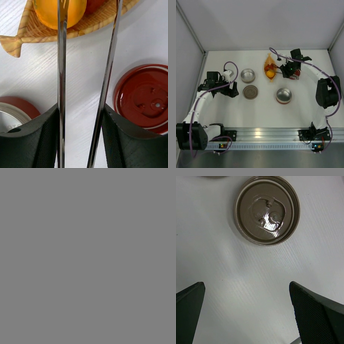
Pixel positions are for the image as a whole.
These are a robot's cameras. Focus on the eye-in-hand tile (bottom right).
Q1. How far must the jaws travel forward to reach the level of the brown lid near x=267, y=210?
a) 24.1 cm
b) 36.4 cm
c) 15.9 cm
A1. c)

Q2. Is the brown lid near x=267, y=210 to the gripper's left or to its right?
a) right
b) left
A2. a)

